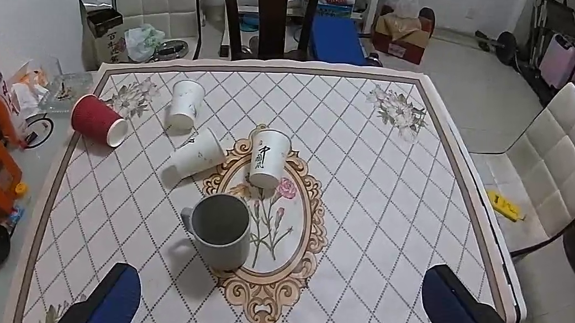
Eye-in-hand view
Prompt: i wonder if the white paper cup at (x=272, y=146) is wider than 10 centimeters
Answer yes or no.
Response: No.

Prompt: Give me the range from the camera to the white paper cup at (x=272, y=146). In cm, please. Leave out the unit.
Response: 58.8

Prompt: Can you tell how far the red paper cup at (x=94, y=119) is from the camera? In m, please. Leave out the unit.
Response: 0.600

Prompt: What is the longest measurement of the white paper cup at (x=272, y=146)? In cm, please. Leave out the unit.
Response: 10.5

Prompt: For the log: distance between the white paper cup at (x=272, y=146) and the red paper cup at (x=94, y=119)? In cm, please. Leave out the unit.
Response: 36.1

